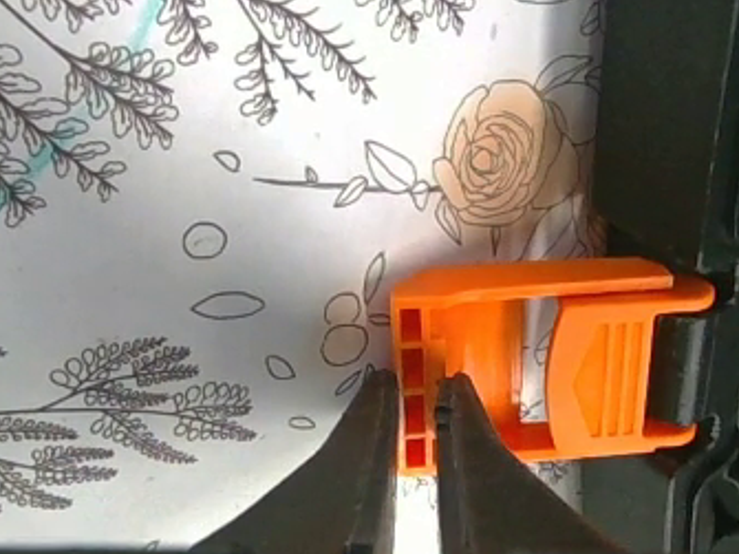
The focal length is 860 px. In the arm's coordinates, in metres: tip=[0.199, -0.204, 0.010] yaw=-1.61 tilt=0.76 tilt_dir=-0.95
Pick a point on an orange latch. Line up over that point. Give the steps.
Orange latch: at (457, 316)
Where the gripper would land: (400, 381)
Gap right in the image ≈ 0.006 m
Gap up in the image ≈ 0.013 m
Image right, in the arm's axes = (cos(yaw), sin(yaw)) = (cos(-1.61), sin(-1.61)) = (-0.039, -0.999)
Image up, in the arm's axes = (-sin(yaw), cos(yaw)) = (0.999, -0.039)
Move = gap right × image right + gap up × image up = 0.006 × (-0.039, -0.999) + 0.013 × (0.999, -0.039) = (0.013, -0.007) m
Goal = tip + move = (0.199, -0.204) + (0.013, -0.007) = (0.212, -0.211) m
Length of the move = √(0.013² + (-0.007)²) = 0.015 m
Already lined up (within 0.02 m)? 0.015 < 0.02, so yes
